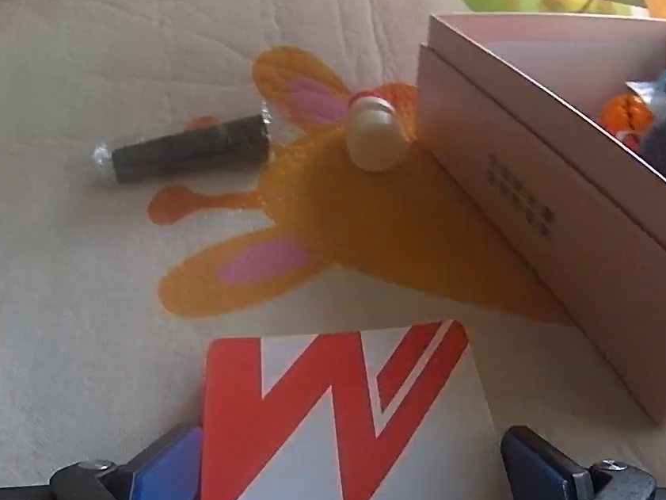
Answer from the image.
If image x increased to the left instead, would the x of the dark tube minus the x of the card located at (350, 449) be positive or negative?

positive

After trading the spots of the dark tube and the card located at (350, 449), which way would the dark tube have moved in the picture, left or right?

right

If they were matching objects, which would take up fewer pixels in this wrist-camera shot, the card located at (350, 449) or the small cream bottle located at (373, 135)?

the small cream bottle

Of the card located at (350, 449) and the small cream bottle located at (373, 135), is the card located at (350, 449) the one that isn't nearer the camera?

no

